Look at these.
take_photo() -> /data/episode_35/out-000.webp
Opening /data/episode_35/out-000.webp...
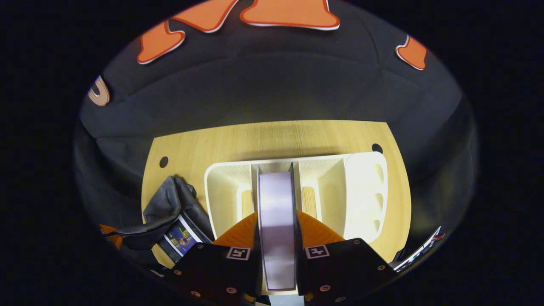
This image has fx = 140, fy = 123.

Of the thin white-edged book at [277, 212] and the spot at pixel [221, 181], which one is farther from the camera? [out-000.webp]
The spot at pixel [221, 181].

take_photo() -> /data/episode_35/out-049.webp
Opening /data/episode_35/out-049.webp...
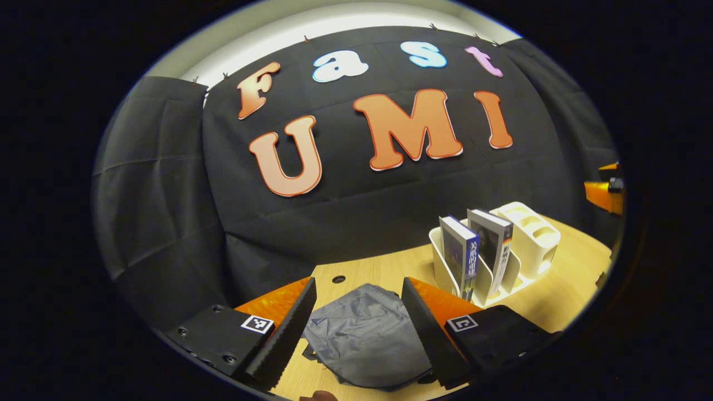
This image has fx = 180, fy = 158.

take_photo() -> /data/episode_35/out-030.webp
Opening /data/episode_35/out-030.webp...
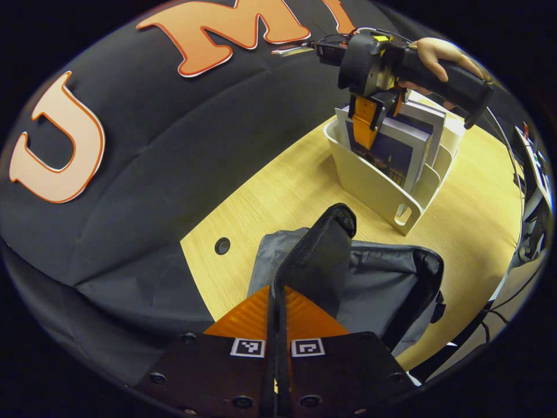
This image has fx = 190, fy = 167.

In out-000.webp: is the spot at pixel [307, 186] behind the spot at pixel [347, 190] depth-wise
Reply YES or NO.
YES.

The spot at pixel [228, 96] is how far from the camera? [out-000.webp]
29.9cm.

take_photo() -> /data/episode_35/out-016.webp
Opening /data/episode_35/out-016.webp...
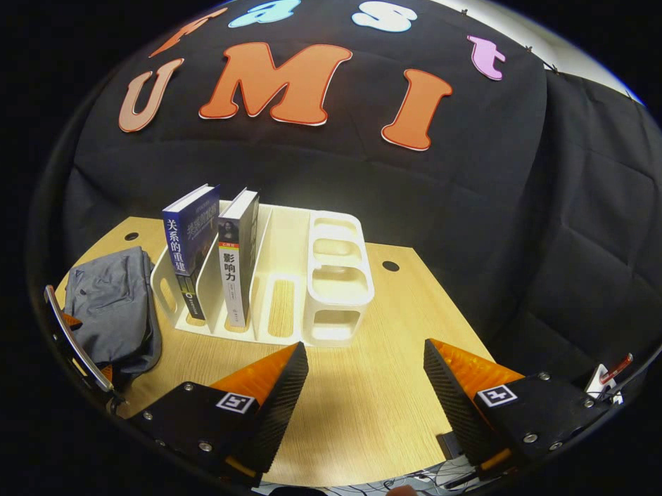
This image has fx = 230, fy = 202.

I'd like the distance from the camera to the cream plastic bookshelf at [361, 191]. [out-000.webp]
21.3cm.

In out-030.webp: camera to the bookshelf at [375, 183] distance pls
30.9cm.

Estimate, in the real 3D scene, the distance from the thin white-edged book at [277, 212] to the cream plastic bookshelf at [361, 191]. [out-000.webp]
19.0cm.

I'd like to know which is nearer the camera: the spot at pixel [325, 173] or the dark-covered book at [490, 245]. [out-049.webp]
The dark-covered book at [490, 245].

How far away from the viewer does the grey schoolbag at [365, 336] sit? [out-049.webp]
31.7cm.

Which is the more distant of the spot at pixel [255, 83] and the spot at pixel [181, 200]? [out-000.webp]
The spot at pixel [181, 200].

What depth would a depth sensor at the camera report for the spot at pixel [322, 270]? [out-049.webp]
78.4cm.

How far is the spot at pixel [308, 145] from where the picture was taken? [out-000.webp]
45.0cm.

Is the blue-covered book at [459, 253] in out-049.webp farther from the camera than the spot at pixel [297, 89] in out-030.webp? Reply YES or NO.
NO.

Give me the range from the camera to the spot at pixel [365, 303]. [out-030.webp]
29.0cm.

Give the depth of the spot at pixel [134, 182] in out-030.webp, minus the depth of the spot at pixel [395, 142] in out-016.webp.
-20.4cm.

